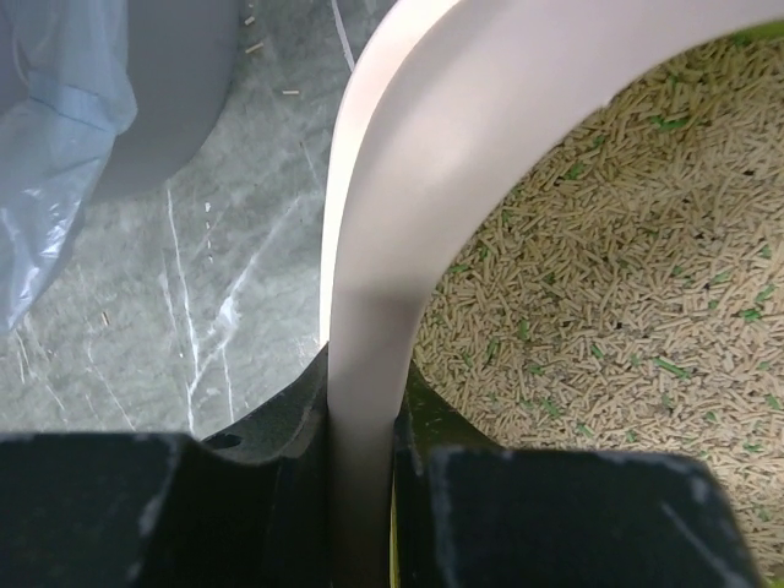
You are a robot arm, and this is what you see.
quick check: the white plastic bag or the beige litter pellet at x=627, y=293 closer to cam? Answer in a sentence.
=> The white plastic bag is closer.
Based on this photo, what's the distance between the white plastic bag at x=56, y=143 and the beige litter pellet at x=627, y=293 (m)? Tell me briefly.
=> About 0.191 meters.
